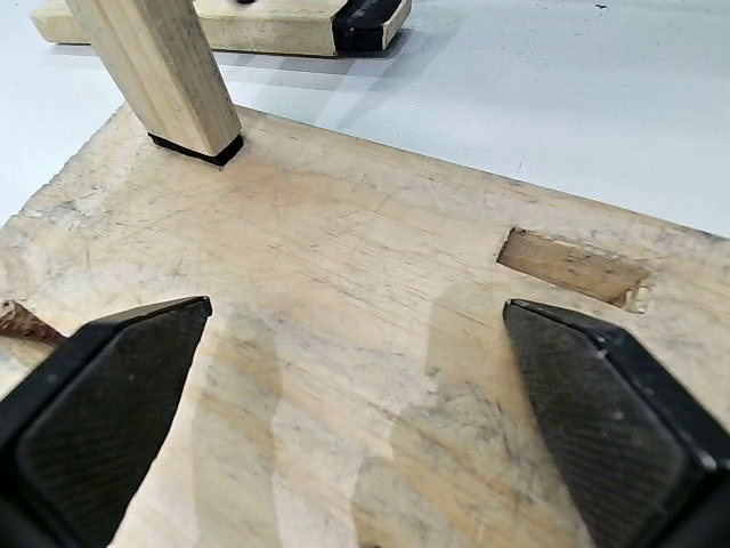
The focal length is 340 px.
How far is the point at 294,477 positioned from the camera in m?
0.086

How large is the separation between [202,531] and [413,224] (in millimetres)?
101

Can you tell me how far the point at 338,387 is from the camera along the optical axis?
0.094 metres

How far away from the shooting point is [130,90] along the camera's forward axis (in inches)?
4.84

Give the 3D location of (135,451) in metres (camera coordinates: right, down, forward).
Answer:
(-0.047, 0.032, 0.070)

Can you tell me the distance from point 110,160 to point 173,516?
137 millimetres

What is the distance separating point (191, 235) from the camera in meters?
0.123

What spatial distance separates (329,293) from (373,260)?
0.018m

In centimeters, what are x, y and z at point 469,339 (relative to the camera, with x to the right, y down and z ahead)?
(2.8, 1.3, 9.5)

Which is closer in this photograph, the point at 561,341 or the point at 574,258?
the point at 561,341

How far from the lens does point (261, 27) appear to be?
18.5 cm

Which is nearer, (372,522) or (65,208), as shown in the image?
(372,522)

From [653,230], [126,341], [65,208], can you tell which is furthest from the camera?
[65,208]

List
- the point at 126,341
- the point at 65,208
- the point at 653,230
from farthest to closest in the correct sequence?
1. the point at 65,208
2. the point at 653,230
3. the point at 126,341

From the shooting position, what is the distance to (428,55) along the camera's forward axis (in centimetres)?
17.5

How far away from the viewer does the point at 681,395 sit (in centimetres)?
5.3

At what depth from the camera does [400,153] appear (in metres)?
0.125

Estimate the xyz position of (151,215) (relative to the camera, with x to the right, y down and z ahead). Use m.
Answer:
(-0.080, -0.029, 0.128)

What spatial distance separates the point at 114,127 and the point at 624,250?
0.654 ft

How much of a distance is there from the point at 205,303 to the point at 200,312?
1.0 cm

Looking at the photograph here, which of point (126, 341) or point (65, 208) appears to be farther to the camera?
point (65, 208)

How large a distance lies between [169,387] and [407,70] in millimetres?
175

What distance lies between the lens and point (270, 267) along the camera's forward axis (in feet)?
0.372
